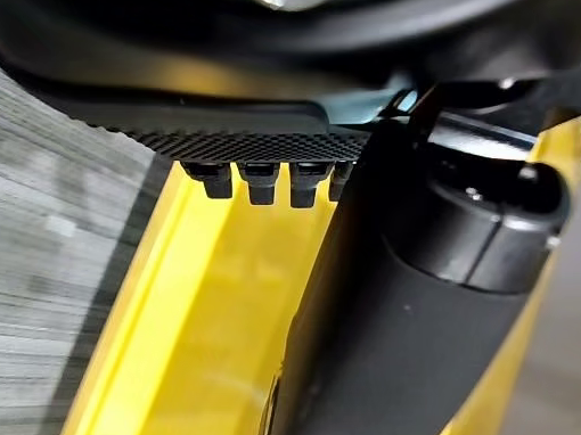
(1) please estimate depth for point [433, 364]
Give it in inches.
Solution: about 3.1 in
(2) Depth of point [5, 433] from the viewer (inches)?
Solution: about 24.2 in
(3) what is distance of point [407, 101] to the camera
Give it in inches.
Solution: about 2.6 in
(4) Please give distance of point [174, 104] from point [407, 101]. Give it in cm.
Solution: about 4.3 cm
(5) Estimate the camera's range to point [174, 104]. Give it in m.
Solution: about 0.064 m
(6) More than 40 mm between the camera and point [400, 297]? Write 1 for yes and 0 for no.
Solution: 1
